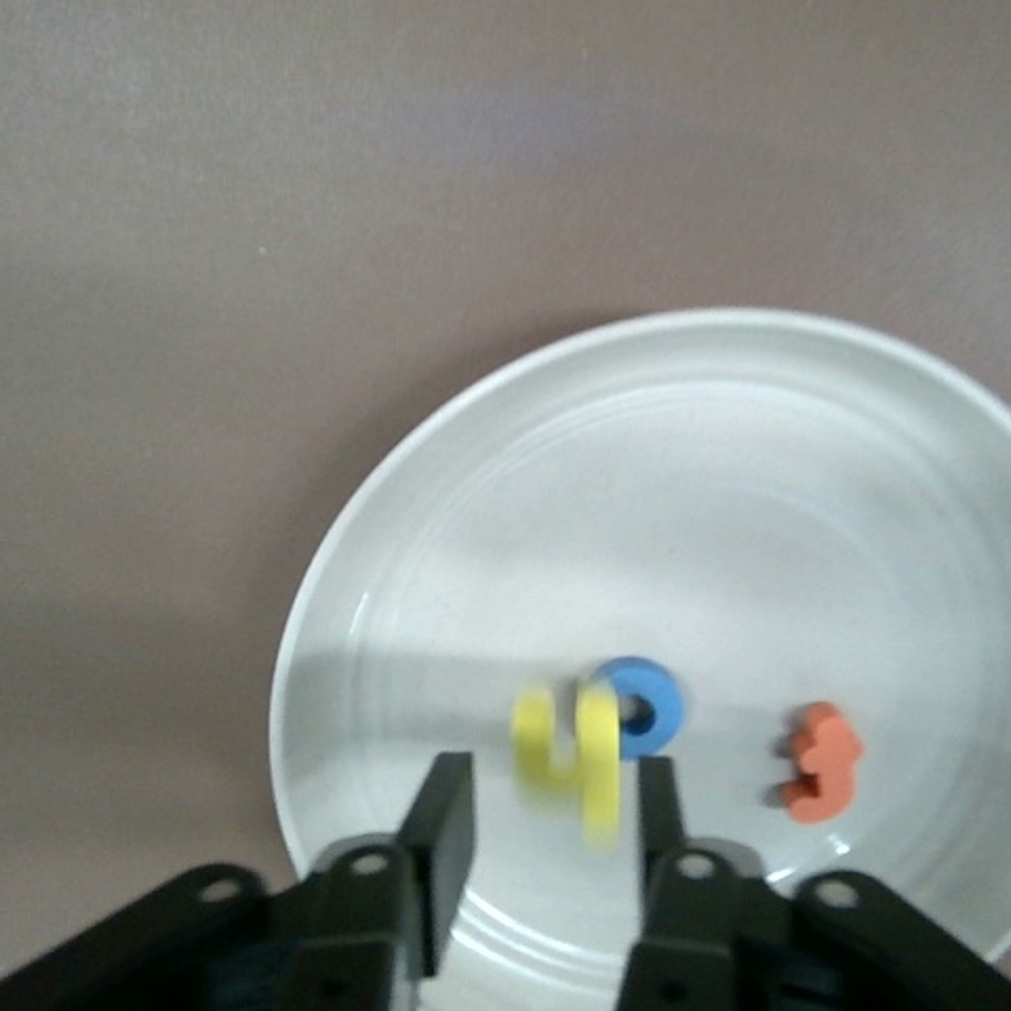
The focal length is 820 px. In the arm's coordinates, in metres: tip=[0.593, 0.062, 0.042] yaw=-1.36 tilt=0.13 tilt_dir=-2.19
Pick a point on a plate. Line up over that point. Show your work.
Plate: at (782, 506)
Where the gripper would land: (553, 721)
Gap right in the picture ≈ 0.057 m
Gap up in the picture ≈ 0.052 m
Picture right, in the arm's axes = (cos(yaw), sin(yaw)) = (cos(-1.36), sin(-1.36)) = (0.209, -0.978)
Picture up, in the arm's axes = (-sin(yaw), cos(yaw)) = (0.978, 0.209)
Move = gap right × picture right + gap up × picture up = 0.057 × (0.209, -0.978) + 0.052 × (0.978, 0.209) = (0.063, -0.045) m
Goal = tip + move = (0.593, 0.062) + (0.063, -0.045) = (0.656, 0.017) m
Length of the move = √(0.063² + (-0.045)²) = 0.077 m
Lined up before moving (within 0.02 m)? 0.077 ≥ 0.02, so no
